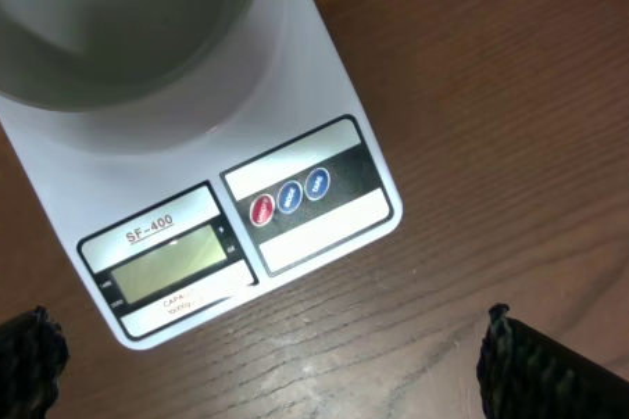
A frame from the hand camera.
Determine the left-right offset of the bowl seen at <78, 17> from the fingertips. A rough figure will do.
left: 8 cm

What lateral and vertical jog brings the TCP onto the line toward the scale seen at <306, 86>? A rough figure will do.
right: 1 cm and up: 2 cm

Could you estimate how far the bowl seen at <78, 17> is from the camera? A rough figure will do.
18 cm

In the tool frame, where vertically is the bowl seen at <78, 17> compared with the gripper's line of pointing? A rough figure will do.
up: 5 cm

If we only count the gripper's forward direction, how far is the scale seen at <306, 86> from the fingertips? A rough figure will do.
13 cm

